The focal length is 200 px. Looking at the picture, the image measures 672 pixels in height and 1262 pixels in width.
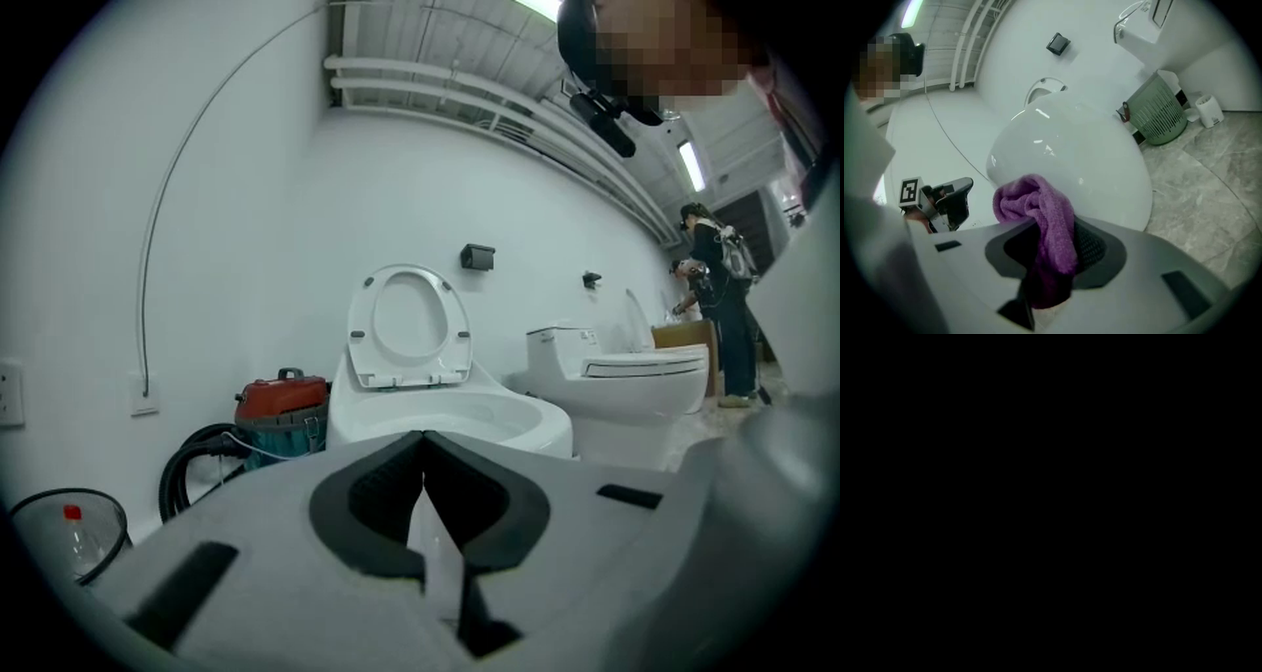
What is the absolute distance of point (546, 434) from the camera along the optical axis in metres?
0.17

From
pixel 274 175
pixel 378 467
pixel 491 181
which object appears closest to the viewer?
pixel 378 467

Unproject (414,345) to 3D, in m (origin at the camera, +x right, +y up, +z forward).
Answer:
(-0.017, -0.032, 0.573)

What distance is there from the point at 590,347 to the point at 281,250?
1.63 metres

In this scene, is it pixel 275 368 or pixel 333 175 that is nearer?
pixel 275 368

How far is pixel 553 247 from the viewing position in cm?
128.0

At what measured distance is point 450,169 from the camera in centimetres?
116.0

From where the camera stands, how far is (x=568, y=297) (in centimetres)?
125.6

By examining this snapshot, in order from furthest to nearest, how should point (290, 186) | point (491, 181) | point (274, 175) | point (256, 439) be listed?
point (491, 181) → point (290, 186) → point (274, 175) → point (256, 439)

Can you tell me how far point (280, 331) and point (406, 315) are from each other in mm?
632

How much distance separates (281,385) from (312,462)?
56.5 centimetres

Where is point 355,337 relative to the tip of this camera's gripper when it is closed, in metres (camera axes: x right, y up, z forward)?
(-0.179, 0.048, 0.409)

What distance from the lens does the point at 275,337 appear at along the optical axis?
2.617 ft

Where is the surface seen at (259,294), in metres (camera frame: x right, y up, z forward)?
(-0.770, 0.192, 0.788)

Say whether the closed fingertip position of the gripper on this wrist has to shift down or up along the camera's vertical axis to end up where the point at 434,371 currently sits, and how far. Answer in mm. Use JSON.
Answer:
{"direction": "down", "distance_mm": 51}

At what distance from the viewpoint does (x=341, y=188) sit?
963 mm

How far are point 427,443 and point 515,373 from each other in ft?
3.61

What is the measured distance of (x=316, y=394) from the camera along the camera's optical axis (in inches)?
21.80

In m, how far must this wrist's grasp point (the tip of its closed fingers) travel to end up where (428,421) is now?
0.41

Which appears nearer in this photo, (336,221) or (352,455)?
(352,455)

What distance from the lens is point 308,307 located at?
0.85m

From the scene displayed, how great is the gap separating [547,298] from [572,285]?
1.147 ft

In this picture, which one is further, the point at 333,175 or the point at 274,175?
the point at 333,175

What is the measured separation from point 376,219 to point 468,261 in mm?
554

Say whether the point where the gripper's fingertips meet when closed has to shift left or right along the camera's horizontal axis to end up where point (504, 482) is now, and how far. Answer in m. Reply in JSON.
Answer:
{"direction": "right", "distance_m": 0.022}

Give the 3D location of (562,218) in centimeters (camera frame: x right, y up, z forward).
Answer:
(125.0, 102.3, 137.4)

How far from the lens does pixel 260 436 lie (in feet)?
1.32
